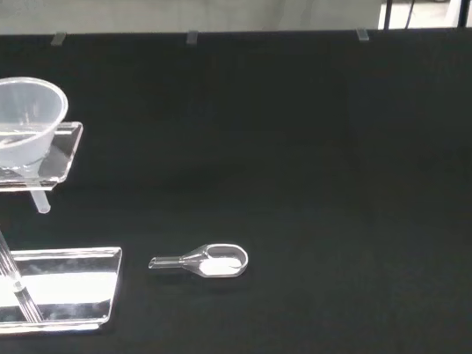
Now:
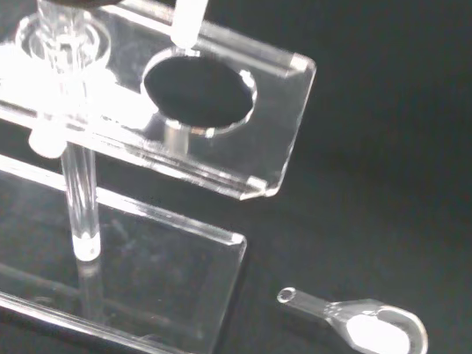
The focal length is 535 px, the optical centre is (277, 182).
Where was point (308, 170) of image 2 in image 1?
[156, 192]
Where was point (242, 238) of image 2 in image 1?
[118, 248]
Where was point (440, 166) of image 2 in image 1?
[246, 159]
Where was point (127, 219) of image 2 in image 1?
[38, 262]
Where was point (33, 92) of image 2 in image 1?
out of view
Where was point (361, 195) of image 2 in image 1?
[195, 194]
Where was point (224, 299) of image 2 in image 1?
[114, 282]
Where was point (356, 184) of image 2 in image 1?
[190, 189]
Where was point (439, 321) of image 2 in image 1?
[260, 245]
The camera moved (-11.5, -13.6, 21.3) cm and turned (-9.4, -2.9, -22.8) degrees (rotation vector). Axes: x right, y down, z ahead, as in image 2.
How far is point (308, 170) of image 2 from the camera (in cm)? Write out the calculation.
In image 1: (156, 192)
Lens distortion: small
Without the rotation = (156, 192) rotated by (9.4, 2.9, 22.8) degrees = (205, 63)
Parallax in y = 63 - 170 = -107 px
Pixels from centre = 63 - 182 = -119 px
Depth = (focal length · move down - pixels from centre · move ahead) / parallax = (535 · (-13.6) - (-119) · 21.3) / (-107) = (-7276 - (-2534.7)) / (-107) = -4741.3 / (-107) = 44.3 cm
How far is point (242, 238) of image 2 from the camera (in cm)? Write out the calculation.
In image 1: (118, 248)
Lens distortion: small
Without the rotation = (118, 248) rotated by (9.4, 2.9, 22.8) degrees = (150, 101)
Parallax in y = 101 - 238 = -137 px
Pixels from centre = 101 - 182 = -81 px
Depth = (focal length · move down - pixels from centre · move ahead) / parallax = (535 · (-13.6) - (-81) · 21.3) / (-137) = (-7276 - (-1725.3)) / (-137) = -5550.7 / (-137) = 40.5 cm
